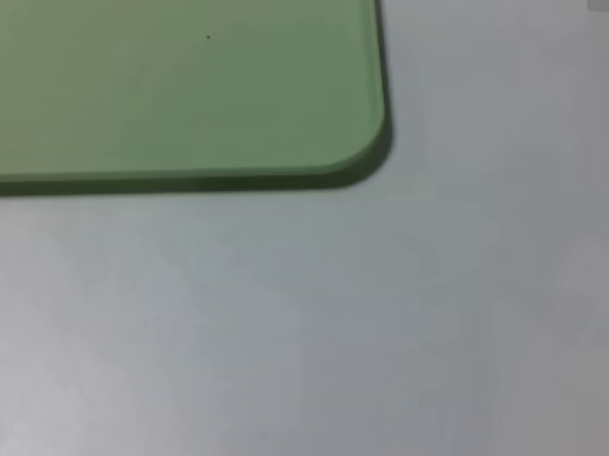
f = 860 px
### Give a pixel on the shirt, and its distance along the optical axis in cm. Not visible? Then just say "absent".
absent

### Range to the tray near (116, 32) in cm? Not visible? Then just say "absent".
42.8 cm

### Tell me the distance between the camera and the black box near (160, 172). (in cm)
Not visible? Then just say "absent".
absent

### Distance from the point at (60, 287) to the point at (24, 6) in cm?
15.6 cm

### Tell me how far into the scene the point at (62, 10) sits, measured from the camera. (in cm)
43.4 cm

